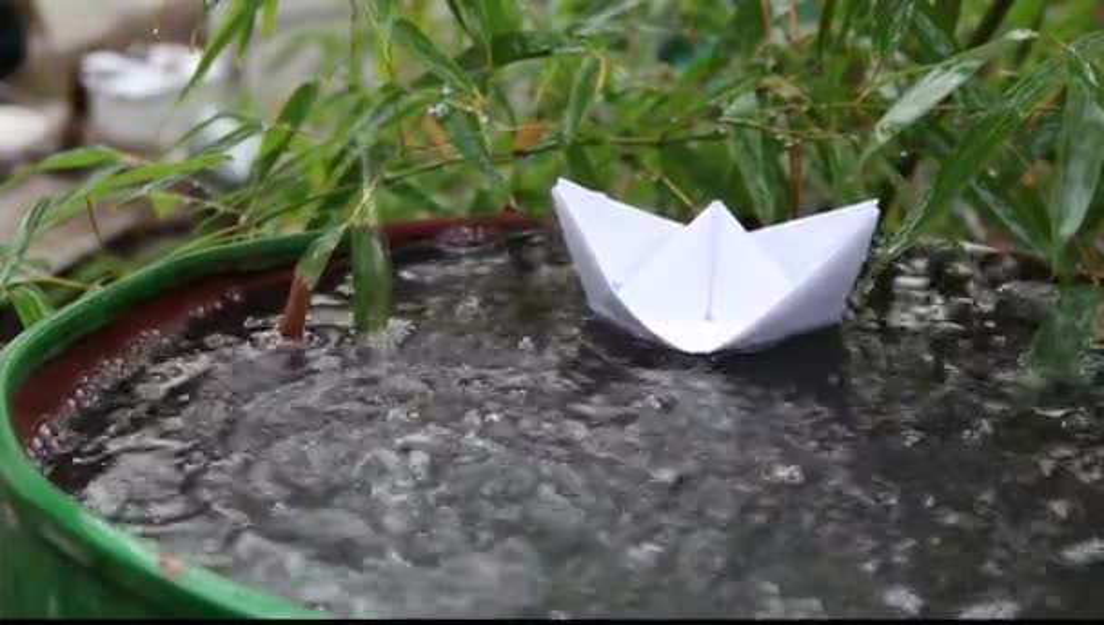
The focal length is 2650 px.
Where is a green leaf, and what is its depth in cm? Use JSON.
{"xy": [975, 151], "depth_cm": 142.6}
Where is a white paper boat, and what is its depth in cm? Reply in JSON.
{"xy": [712, 271], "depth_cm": 149.1}
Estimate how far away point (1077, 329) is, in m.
1.448
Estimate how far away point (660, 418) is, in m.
1.343
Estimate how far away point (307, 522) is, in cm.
122.2
